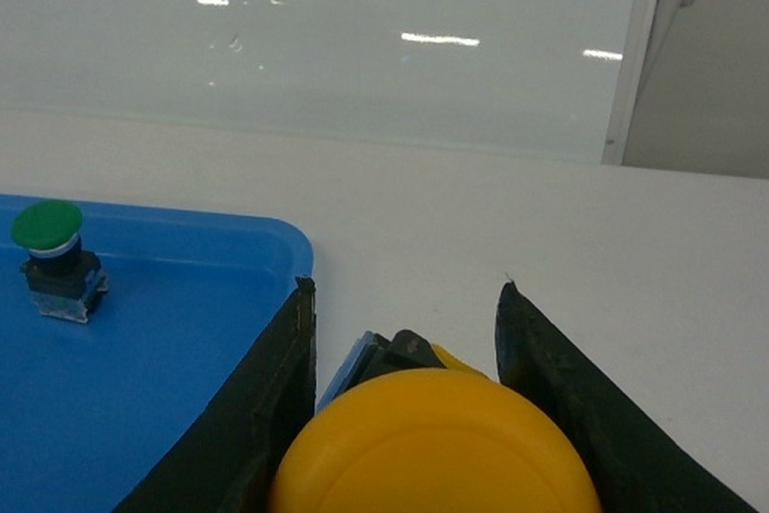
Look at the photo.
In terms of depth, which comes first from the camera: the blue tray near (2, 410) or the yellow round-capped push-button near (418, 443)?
the yellow round-capped push-button
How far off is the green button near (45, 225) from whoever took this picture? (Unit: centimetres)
33.9 cm
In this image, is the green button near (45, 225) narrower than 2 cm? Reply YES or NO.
NO
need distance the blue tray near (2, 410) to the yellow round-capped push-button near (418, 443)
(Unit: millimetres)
347 mm
